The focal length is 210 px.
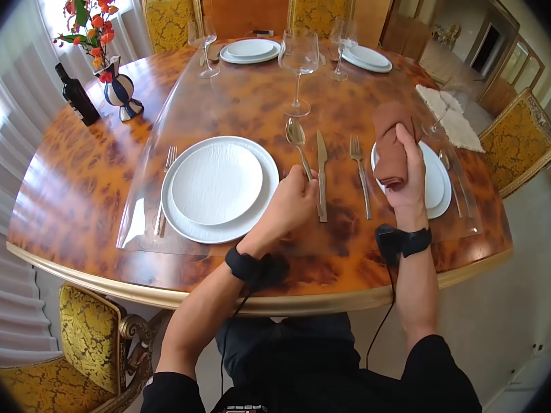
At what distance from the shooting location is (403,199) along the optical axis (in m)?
0.267

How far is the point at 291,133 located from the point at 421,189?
235 millimetres

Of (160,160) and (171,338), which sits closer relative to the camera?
(171,338)

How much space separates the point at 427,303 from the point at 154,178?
60.1 cm

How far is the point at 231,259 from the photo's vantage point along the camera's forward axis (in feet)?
0.860

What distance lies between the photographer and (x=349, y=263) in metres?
0.348

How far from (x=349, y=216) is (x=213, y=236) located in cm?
25.0

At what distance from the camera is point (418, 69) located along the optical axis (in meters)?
0.753

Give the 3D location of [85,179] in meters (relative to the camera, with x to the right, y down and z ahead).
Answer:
(-0.545, -0.078, 0.419)

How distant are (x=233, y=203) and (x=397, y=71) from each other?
0.911 m

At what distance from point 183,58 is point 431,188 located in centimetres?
97.8

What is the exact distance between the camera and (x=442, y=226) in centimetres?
36.2

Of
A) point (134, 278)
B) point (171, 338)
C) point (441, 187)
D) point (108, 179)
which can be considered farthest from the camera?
point (108, 179)

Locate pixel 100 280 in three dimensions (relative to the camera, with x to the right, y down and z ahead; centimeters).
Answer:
(-37.7, 16.0, 31.8)

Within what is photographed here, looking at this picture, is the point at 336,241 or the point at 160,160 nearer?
the point at 336,241

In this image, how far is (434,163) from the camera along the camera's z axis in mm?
401

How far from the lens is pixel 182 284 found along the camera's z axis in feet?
1.096

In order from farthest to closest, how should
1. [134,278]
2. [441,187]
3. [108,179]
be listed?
[108,179]
[441,187]
[134,278]

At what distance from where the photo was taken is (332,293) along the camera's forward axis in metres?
0.331

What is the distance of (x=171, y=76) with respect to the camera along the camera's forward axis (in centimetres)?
60.4

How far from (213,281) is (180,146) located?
1.119ft

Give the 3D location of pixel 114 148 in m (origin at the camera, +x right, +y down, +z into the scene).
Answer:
(-0.458, -0.165, 0.460)

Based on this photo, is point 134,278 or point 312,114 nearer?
point 134,278
